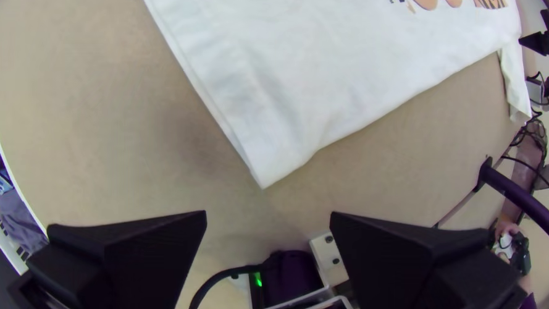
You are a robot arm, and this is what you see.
**Question:** How far off is the surface at [367, 29] from the surface at [404, 94]? Tell me briefly.
**Answer:** Roughly 6.1cm.

**Question:** Please report the distance between the lens and the surface at [233, 129]. Tell me briefly.
**Answer:** Depth: 13.5cm.

**Question:** Depth check: which is nearer the camera, the surface at [404, 94] or the surface at [270, 17]? Answer in a sentence.
**Answer:** The closer one is the surface at [270, 17].

**Question:** Can you tell how far the surface at [205, 302] is from the camera? Tell me briefly.
**Answer:** Somewhere near 20.5cm.

**Question:** From the camera, how far is the surface at [367, 29]? Answer in a sentence.
**Answer:** The camera is 12.7cm from the surface at [367, 29].

**Question:** Find the depth of the surface at [391, 118]. Tell me briefly.
**Answer:** 15.7cm or so.

